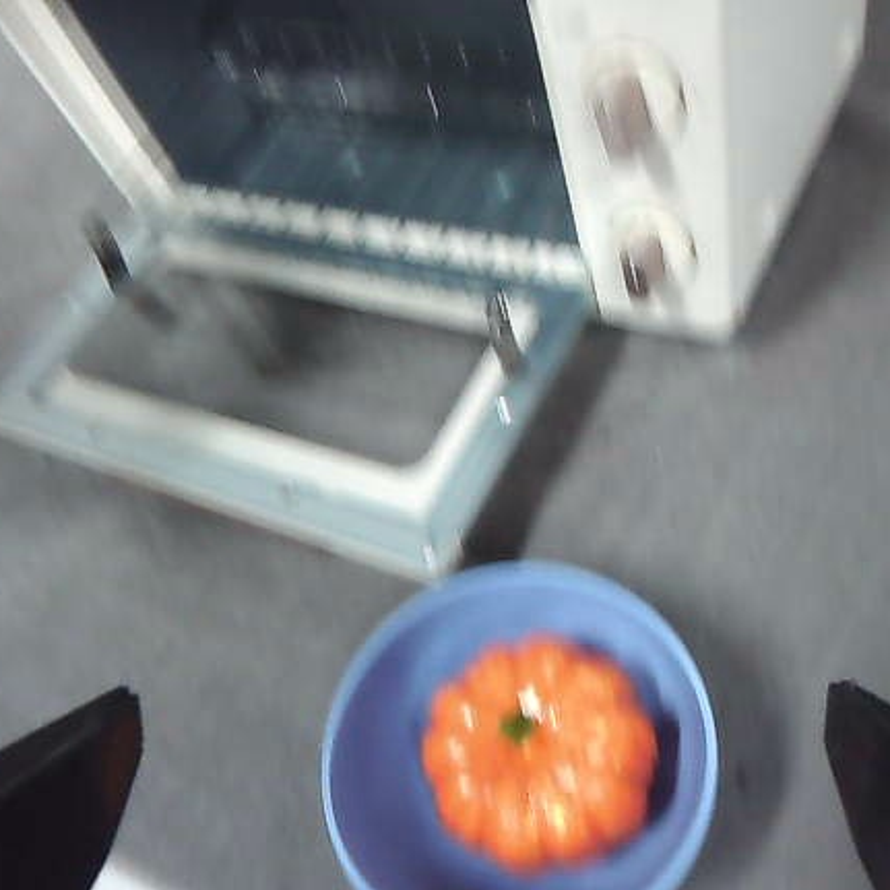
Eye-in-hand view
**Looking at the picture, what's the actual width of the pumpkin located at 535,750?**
The pumpkin located at 535,750 has a width of 7.8 cm.

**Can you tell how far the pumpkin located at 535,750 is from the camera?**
The depth of the pumpkin located at 535,750 is 31.1 cm.

